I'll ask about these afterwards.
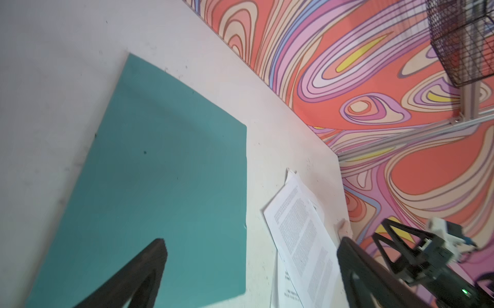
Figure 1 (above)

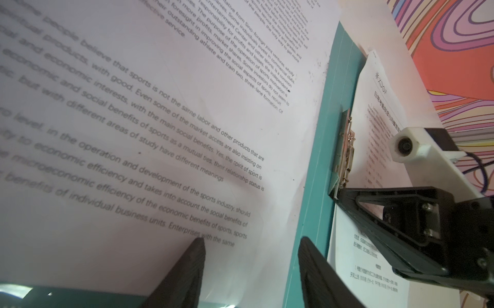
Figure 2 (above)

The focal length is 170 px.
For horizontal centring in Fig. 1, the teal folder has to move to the right.
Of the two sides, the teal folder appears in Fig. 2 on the right.
